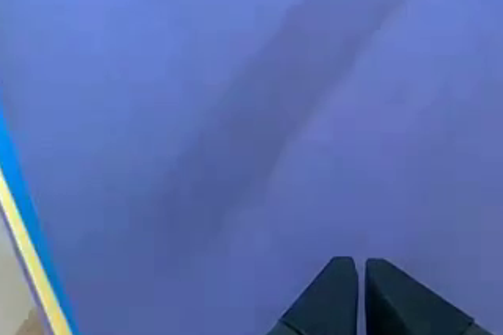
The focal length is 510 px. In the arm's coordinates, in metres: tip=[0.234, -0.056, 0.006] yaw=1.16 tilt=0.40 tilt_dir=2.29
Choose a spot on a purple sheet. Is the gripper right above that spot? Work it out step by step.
Purple sheet: at (473, 92)
Where the gripper would land: (340, 270)
Error right in the picture ~ 0.034 m
Error up in the picture ~ 0.044 m
Picture right, in the arm's axes = (cos(yaw), sin(yaw)) = (cos(1.16), sin(1.16)) = (0.399, 0.917)
Picture up, in the arm's axes = (-sin(yaw), cos(yaw)) = (-0.917, 0.399)
Move = error right * picture right + error up * picture up = 0.034 * (0.399, 0.917) + 0.044 * (-0.917, 0.399) = (-0.027, 0.049) m
Goal = tip + move = (0.234, -0.056) + (-0.027, 0.049) = (0.207, -0.007) m
Length of the move = sqrt((-0.027)**2 + 0.049**2) = 0.056 m
Lined up (within 0.02 m)? 0.056 >= 0.02, so no
